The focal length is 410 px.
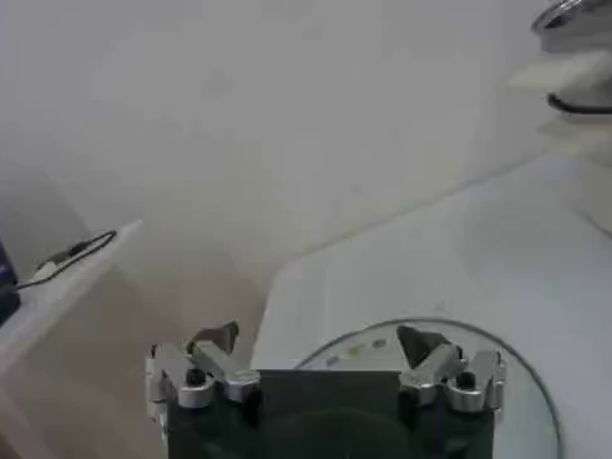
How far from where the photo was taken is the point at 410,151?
67.3 cm

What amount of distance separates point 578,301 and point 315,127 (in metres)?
0.441

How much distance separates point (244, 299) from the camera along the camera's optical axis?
2.721 ft

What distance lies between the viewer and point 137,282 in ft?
2.738

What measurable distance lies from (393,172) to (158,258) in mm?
476

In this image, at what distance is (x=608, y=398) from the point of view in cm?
29.2

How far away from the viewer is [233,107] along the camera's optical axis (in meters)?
0.669

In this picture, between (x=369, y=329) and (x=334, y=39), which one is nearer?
(x=369, y=329)

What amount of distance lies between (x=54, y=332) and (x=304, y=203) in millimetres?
659

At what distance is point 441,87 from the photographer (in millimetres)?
628

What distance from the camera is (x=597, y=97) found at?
1.108ft

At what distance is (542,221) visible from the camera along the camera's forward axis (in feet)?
1.657

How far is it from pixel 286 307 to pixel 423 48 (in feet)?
1.433

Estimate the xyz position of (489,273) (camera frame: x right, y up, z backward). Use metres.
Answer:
(0.209, -0.051, -0.472)

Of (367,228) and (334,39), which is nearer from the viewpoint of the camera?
(334,39)

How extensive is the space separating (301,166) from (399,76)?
0.688ft

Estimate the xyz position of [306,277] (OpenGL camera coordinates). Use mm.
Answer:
(0, -80, -685)

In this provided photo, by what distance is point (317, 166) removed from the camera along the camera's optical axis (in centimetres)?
69.9

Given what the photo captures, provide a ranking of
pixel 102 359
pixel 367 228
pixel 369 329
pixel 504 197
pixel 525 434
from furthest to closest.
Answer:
pixel 102 359 → pixel 367 228 → pixel 504 197 → pixel 369 329 → pixel 525 434

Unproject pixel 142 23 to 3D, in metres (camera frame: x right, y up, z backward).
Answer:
(-0.252, 0.318, -0.627)

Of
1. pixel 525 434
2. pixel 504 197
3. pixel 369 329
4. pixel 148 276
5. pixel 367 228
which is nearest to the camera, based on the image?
pixel 525 434

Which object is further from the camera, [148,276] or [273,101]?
[148,276]

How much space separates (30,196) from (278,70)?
53.3cm
